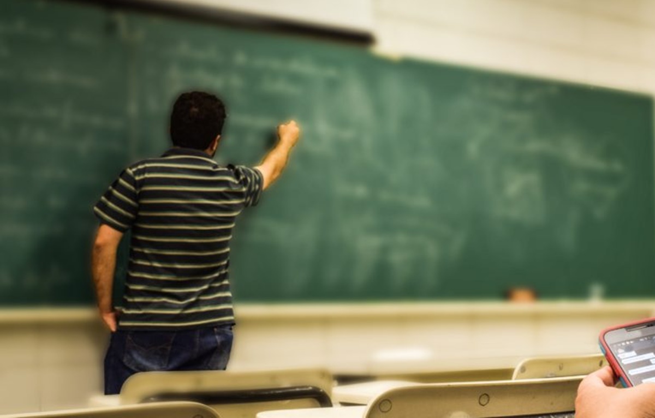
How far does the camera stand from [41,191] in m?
3.06

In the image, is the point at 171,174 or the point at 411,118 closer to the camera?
the point at 171,174

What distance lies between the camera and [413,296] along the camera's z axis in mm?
4012

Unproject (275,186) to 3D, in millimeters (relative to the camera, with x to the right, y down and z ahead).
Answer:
(-221, -97, 3643)

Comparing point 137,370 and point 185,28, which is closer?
point 137,370

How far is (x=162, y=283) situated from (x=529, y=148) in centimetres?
258

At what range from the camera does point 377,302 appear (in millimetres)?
3910

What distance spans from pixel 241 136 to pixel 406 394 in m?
2.55

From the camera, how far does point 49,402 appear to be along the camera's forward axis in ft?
10.0

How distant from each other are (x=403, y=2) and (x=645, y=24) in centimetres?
172

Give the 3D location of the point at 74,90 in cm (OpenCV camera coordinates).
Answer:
(-93, -44, 314)

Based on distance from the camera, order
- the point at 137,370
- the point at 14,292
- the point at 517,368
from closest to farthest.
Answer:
the point at 517,368, the point at 137,370, the point at 14,292

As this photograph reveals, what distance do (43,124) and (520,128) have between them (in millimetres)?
2412

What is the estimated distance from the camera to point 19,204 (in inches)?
119

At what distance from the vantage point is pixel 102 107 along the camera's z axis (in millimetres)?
3189

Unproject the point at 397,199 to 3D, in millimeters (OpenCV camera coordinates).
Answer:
(326, -42, 3988)

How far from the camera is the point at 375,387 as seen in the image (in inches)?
66.7

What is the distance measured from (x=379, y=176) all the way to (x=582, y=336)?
1491 millimetres

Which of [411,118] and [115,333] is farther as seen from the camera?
[411,118]

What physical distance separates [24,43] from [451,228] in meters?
2.12

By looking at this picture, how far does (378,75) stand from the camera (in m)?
3.96

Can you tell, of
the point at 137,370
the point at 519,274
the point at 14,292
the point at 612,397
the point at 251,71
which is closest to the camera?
the point at 612,397

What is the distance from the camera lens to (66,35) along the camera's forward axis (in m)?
3.12
